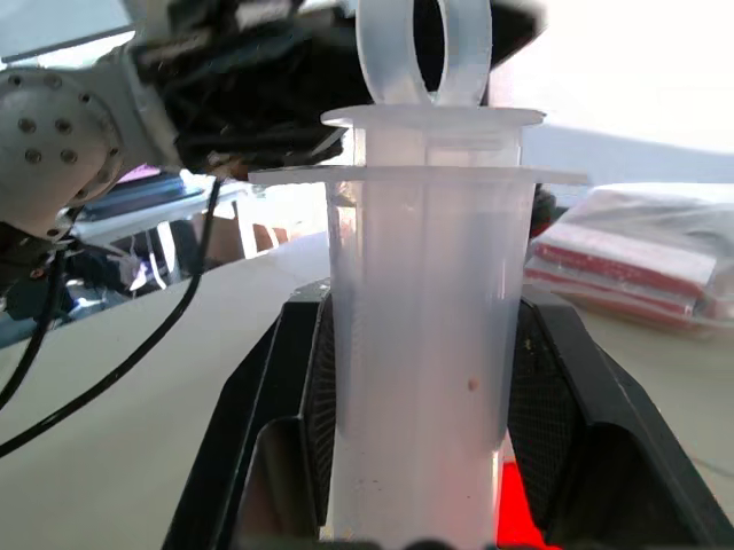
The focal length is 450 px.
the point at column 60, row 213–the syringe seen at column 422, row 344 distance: 19 centimeters
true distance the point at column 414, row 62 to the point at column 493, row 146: 2 centimeters
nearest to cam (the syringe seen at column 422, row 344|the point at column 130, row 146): The syringe seen at column 422, row 344
